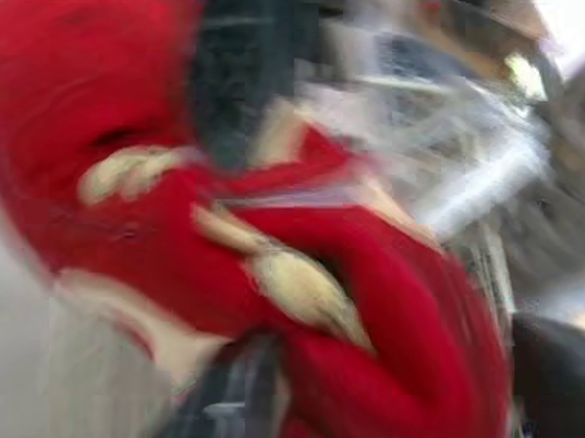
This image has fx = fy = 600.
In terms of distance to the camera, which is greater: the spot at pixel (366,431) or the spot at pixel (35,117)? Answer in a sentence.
Between the spot at pixel (366,431) and the spot at pixel (35,117), the more distant from the lens is the spot at pixel (35,117).
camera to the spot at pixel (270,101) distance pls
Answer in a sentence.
From the viewpoint of this photo, the spot at pixel (270,101) is 5.4 inches away.
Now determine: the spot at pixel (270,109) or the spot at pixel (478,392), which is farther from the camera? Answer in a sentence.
Comparing how far the spot at pixel (270,109) and the spot at pixel (478,392) are from the camera, the farther is the spot at pixel (270,109).
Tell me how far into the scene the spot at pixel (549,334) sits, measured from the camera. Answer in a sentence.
The camera's distance to the spot at pixel (549,334) comes out to 3.2 inches.
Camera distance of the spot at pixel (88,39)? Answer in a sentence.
The camera's distance to the spot at pixel (88,39) comes out to 5.3 inches.
